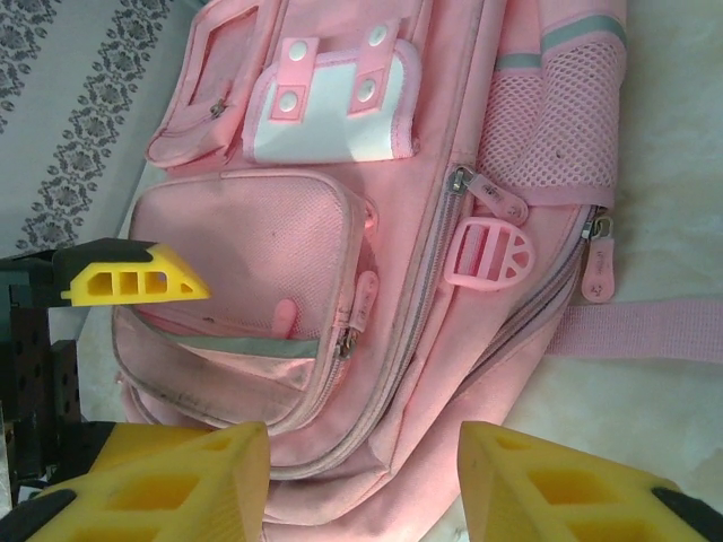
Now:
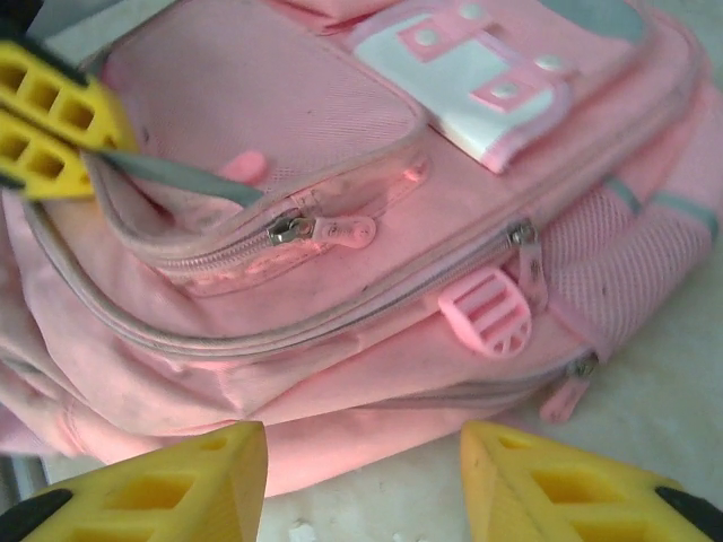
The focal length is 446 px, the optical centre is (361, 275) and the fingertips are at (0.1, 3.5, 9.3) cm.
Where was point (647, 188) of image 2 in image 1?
[536, 35]
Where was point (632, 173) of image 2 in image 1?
[514, 36]
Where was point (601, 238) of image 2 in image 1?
[530, 110]
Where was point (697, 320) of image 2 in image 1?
[667, 114]
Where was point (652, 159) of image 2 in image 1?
[522, 8]
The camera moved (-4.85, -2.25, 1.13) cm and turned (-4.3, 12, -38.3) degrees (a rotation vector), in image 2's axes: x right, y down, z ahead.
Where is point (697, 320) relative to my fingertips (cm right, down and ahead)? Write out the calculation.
In image 1: (667, 114)
Lens distortion: small
Without the rotation = (667, 114) rotated by (4.3, -12, 38.3) degrees = (591, 274)
Parallax in x = 591 − 697 = -106 px
Pixels from centre = 591 − 361 = 230 px
Depth = (focal length × move right − pixels from centre × move ahead) ÷ parallax = (446 × (-4.85) − 230 × 1.13) ÷ (-106) = (-2163.1 − 259.9) ÷ (-106) = -2423 ÷ (-106) = 22.9 cm
Right of the camera ≈ 17.5 cm
Down from the camera ≈ 2.3 cm
Offset = (right, down, depth) − fingertips = (17.5, 2.3, 22.9) − (0.1, 3.5, 9.3) = (17.4, -1.2, 13.6) cm
Between the fingers? no
